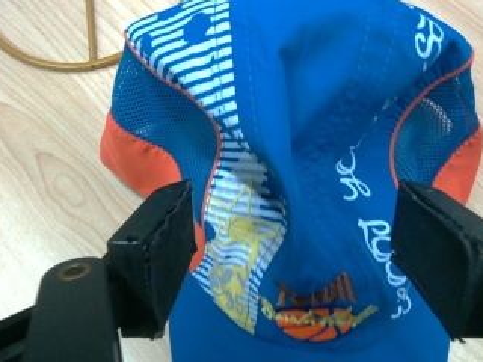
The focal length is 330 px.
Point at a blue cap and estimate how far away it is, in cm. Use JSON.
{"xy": [302, 151], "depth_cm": 12.3}
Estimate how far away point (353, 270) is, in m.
0.119
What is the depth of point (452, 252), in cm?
7.1
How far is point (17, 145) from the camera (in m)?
0.204
